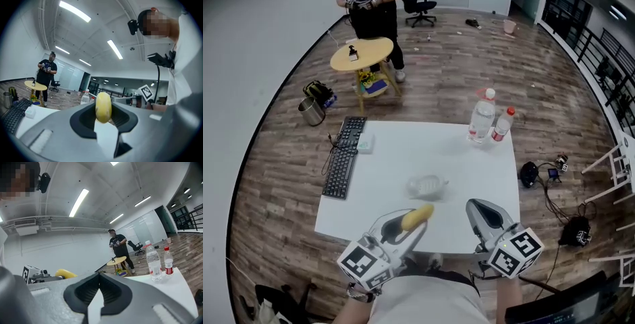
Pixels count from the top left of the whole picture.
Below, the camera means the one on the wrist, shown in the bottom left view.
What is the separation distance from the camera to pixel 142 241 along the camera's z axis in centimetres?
394.1

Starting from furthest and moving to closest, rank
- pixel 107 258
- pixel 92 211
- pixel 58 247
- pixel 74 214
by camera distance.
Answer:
pixel 107 258 > pixel 92 211 > pixel 58 247 > pixel 74 214

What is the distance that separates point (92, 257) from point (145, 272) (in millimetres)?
2804

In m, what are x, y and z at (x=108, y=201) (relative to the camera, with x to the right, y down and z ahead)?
(0.434, -2.630, 3.042)

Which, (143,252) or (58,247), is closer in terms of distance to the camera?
(58,247)

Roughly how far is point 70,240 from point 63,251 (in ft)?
2.307

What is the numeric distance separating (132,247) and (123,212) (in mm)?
3301

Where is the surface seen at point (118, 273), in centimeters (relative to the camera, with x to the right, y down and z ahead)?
(47.7, 84.6, 141.8)

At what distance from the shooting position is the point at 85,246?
132.72 inches

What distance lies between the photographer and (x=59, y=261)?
2.076 m

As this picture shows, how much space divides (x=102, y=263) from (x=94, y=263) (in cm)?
71.4

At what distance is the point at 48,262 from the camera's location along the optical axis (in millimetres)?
1720

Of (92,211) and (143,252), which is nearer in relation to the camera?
(143,252)

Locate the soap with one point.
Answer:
(66,273)

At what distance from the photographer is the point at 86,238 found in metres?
3.629

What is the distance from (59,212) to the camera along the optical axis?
2225mm

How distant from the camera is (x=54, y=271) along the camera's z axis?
1763mm

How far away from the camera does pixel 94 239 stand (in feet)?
13.500
